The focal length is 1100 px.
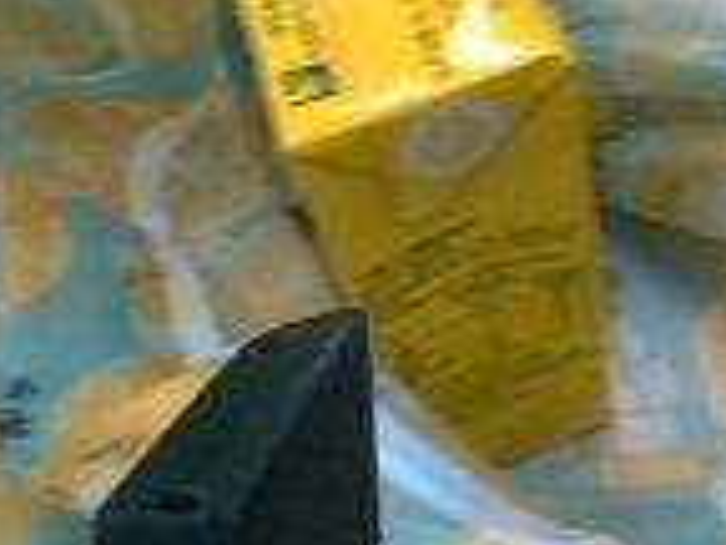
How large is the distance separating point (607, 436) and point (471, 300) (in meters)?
0.060

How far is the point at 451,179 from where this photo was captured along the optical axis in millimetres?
157

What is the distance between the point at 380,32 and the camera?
154mm

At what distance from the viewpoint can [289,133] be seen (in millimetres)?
147

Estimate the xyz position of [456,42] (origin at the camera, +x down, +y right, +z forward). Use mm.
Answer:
(-31, 13, 149)

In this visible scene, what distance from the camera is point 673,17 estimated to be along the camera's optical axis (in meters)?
0.213

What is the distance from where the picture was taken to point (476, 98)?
14.7 cm

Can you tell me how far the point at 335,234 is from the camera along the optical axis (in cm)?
15.9

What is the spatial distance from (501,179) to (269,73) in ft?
0.114

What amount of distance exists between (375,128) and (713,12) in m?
0.098

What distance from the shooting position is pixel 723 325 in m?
0.229

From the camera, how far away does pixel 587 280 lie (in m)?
0.181

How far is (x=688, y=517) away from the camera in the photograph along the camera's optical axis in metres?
0.201

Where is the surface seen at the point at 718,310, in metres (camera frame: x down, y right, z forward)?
(0.008, 0.078, 0.231)

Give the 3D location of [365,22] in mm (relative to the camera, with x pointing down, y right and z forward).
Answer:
(-34, 1, 155)
